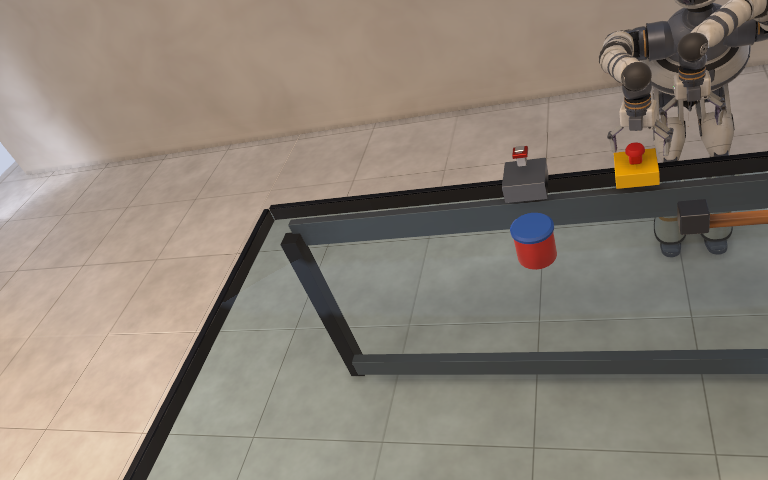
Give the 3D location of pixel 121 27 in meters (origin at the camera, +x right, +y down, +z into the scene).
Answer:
(-1.658, -1.342, 4.013)

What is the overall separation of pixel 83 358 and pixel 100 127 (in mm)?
2090

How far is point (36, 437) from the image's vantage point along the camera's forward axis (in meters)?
2.890

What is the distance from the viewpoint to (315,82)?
13.109ft

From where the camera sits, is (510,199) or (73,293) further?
(73,293)

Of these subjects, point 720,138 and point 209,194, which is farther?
point 209,194

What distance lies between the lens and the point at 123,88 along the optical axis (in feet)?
14.261

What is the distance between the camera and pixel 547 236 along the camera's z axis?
1548 millimetres

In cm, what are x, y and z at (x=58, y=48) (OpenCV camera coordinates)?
(-216.6, -127.5, 422.8)

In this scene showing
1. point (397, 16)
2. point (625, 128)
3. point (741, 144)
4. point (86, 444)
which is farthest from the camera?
point (397, 16)

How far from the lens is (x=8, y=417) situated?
3.048 metres

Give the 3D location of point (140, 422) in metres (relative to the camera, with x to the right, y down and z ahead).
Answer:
(-1.061, 0.795, 2.768)

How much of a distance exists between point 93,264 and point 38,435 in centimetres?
122.3

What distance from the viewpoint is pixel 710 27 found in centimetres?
158.0

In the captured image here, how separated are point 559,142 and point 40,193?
151.12 inches

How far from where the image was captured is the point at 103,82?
4.347 metres

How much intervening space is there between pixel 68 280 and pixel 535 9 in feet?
10.171

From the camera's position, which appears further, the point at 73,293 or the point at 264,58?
the point at 264,58

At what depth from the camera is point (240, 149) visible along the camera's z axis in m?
4.397

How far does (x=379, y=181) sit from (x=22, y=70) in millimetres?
2757

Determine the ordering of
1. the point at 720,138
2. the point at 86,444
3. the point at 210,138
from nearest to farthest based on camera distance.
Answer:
1. the point at 720,138
2. the point at 86,444
3. the point at 210,138

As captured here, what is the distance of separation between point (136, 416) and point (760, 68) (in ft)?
11.605

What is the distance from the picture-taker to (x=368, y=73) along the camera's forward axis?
3873 mm
